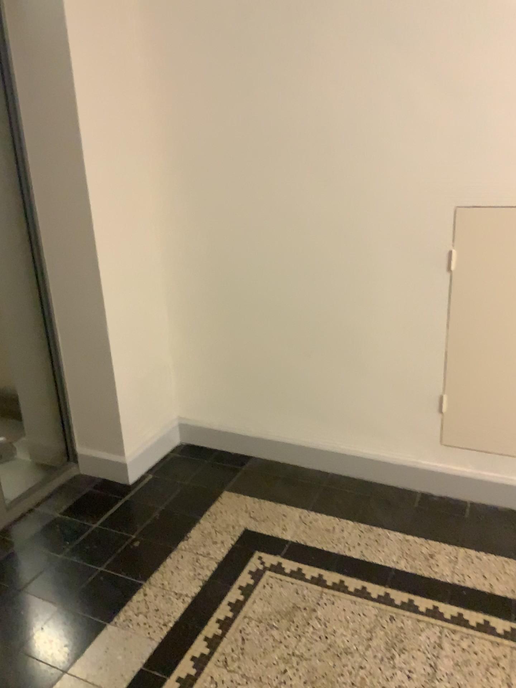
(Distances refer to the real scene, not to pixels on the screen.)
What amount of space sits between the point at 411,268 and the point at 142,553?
154 cm

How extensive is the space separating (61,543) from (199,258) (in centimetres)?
137

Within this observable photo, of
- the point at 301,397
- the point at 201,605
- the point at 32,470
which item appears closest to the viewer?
the point at 201,605

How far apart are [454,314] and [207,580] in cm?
137

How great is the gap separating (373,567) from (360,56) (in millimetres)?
1889

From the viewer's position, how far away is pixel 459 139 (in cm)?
206

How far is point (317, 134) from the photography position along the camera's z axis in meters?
2.29

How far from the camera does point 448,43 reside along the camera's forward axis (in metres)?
1.99

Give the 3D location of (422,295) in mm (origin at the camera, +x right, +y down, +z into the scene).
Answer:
(657, -162, 2287)

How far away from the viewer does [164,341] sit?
280 cm

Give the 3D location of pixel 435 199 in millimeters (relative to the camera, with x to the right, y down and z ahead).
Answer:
(672, -518, 2162)

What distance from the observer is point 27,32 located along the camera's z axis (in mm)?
2238

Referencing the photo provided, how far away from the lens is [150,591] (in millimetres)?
2047

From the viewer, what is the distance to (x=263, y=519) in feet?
7.96

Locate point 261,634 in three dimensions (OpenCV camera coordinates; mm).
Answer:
(12, 951, 1835)

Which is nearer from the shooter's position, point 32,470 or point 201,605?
point 201,605

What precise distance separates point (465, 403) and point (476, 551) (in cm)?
56

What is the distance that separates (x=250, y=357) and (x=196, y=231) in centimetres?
65

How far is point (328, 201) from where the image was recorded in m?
2.36

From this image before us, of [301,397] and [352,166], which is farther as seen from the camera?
[301,397]

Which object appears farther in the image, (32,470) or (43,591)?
(32,470)

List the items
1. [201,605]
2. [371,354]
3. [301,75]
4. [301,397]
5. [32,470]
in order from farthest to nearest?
1. [32,470]
2. [301,397]
3. [371,354]
4. [301,75]
5. [201,605]

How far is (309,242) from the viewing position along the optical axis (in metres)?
2.44
